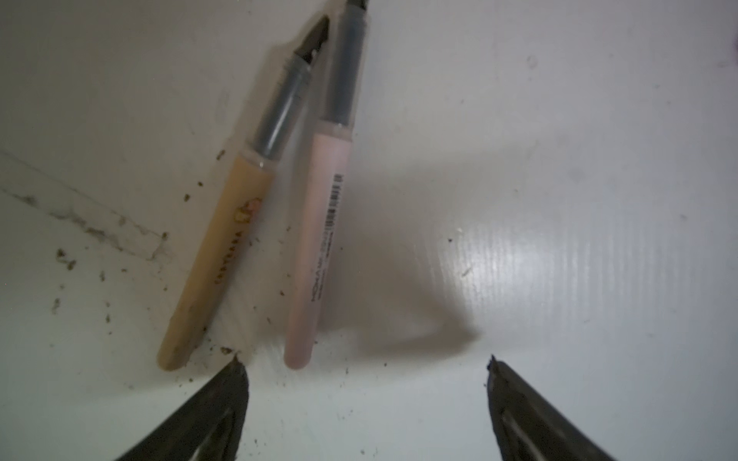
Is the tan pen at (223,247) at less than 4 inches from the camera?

yes

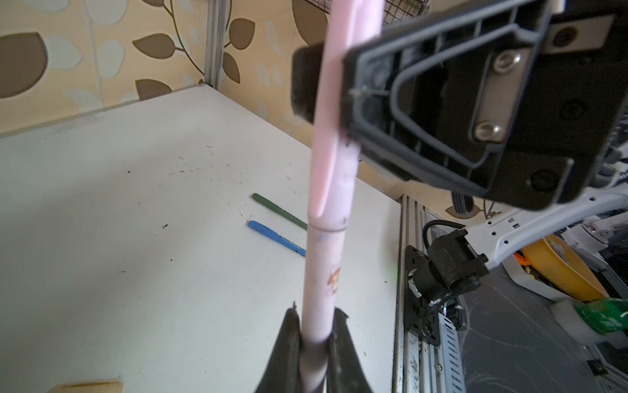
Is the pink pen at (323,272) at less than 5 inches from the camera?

yes

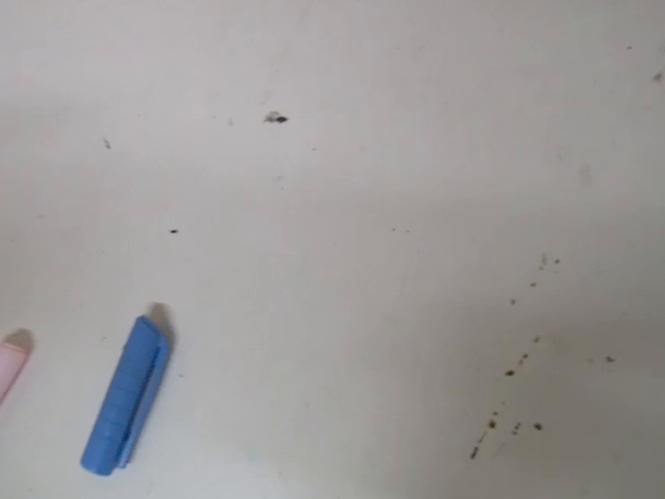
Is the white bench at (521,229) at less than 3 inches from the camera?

no

